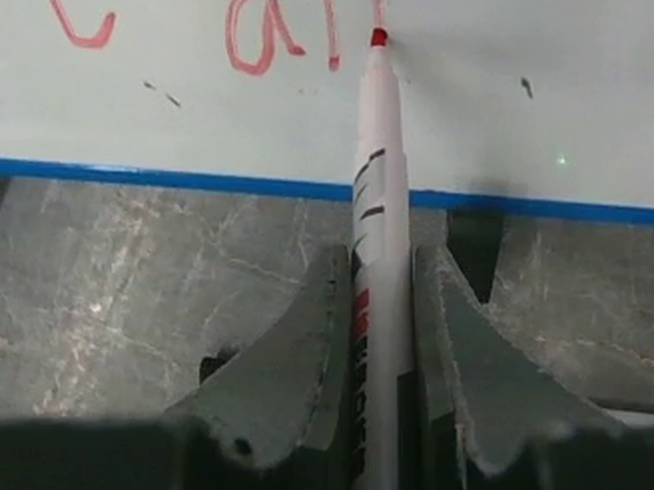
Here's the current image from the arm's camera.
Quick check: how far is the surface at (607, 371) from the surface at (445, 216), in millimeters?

roughly 62 mm

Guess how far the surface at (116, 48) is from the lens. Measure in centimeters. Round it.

roughly 19 cm

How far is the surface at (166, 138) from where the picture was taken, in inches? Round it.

roughly 8 in

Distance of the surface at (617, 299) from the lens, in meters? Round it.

roughly 0.23 m

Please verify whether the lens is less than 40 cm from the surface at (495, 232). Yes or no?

yes

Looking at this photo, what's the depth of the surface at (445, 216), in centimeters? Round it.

roughly 24 cm

